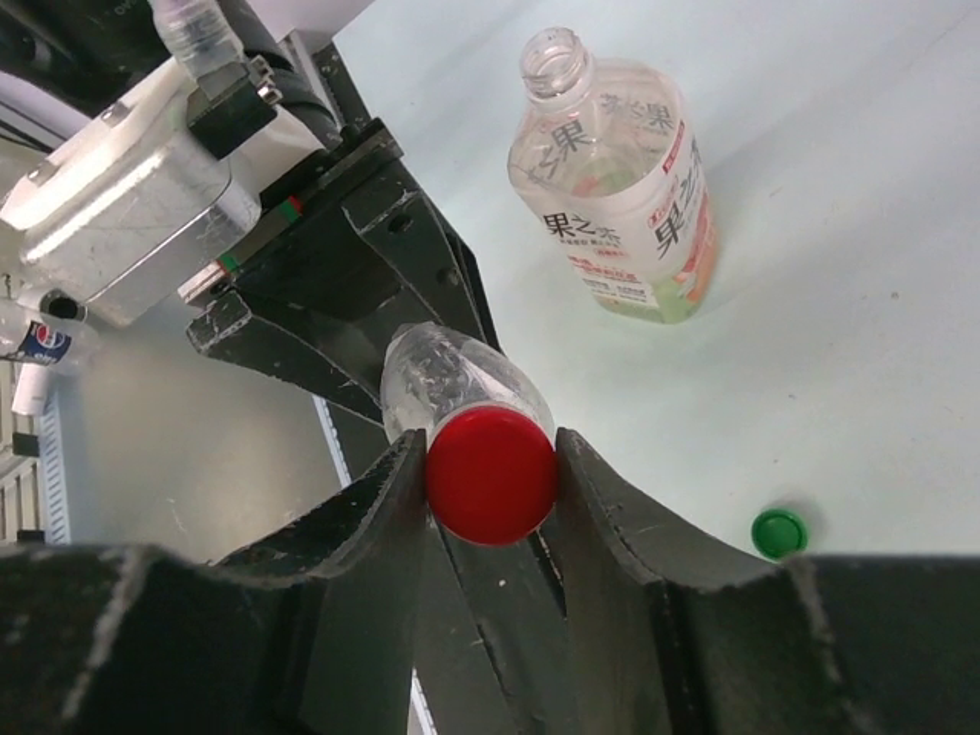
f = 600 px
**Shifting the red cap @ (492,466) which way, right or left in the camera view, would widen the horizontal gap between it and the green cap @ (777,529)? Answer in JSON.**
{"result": "left"}

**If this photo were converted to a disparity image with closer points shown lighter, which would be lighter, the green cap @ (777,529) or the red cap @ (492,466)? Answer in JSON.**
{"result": "the red cap"}

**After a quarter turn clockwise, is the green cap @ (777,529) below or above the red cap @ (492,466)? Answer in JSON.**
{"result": "below"}

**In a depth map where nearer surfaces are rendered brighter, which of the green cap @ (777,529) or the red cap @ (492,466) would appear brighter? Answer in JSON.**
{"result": "the red cap"}

